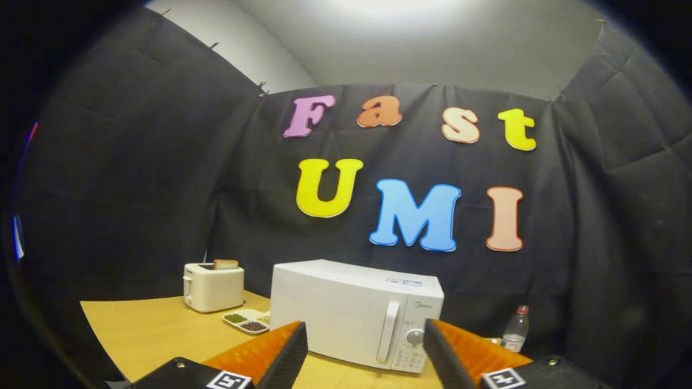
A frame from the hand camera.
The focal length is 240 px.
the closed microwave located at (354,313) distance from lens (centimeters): 45.1
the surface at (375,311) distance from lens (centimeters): 43.8
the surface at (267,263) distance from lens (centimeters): 103.5
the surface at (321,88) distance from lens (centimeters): 133.9
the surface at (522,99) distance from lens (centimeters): 95.7
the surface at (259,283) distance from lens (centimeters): 101.1
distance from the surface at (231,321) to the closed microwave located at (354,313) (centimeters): 40.2
